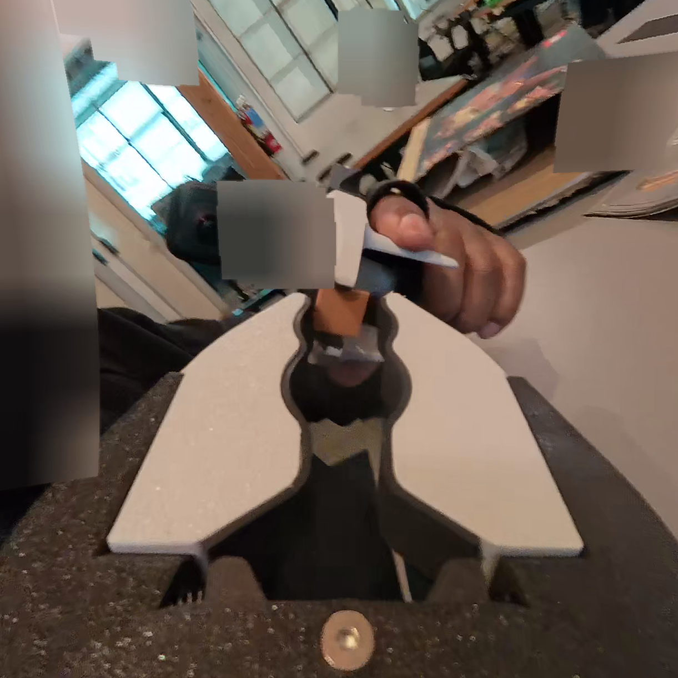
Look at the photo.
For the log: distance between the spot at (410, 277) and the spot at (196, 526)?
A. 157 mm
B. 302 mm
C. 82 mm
A
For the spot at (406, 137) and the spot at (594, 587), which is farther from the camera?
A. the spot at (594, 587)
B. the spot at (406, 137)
B
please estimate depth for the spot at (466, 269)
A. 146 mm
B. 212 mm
B
